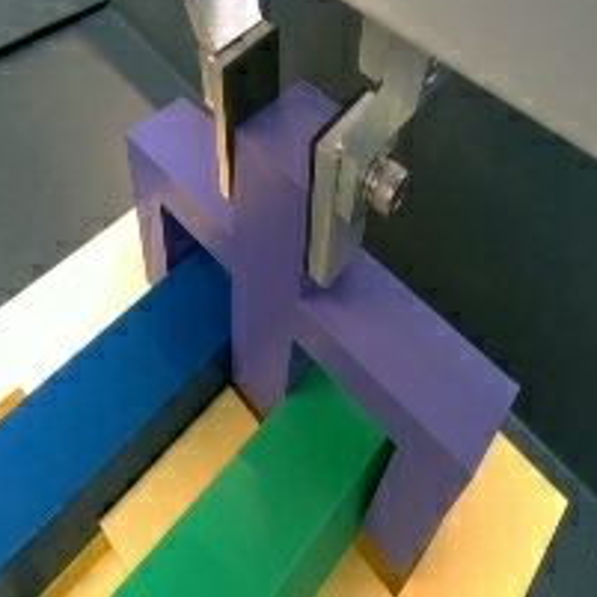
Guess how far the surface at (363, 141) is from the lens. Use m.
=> 0.108m.
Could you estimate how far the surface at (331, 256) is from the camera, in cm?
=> It's 12.8cm away.
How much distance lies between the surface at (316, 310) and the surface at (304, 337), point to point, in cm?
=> About 1.0cm.
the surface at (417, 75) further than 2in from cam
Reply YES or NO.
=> YES
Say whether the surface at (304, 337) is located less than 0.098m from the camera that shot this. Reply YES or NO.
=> NO
